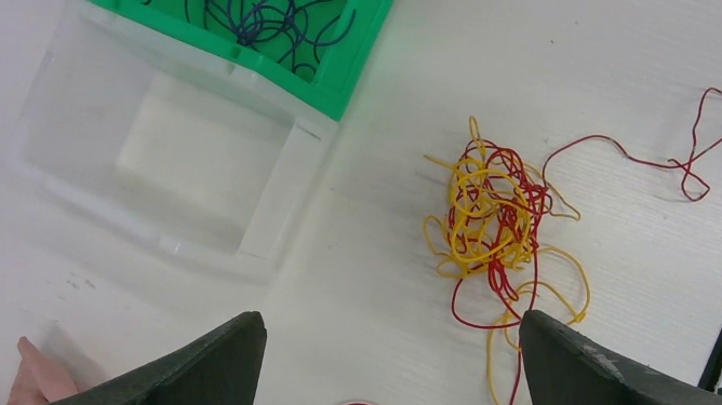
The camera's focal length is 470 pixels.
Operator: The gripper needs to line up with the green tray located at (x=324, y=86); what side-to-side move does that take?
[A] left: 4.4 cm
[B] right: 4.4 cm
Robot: A
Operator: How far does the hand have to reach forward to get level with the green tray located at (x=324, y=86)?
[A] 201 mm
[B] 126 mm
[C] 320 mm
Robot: A
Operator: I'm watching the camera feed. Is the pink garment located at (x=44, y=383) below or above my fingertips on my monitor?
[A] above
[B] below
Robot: B
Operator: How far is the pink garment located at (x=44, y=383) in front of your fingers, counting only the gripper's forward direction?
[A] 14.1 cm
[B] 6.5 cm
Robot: B
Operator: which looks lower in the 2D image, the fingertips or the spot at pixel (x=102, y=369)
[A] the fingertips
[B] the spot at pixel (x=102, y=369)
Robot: B
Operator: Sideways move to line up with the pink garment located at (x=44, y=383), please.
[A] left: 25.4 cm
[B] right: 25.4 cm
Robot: A
